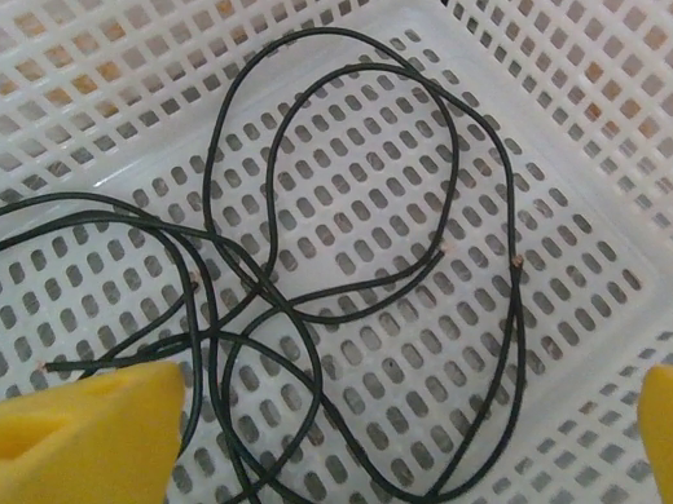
In gripper-forward terms, how far away is the white basket at (638,54) from the tips? Roughly is fine.
=> 12 cm.
How far left/right must the TCP travel to sit in line with the white basket at (638,54)? Roughly is fine.
=> 8 cm right.
in my own camera frame should I move up or down so I'm pointing straight at the white basket at (638,54)
=> Up.
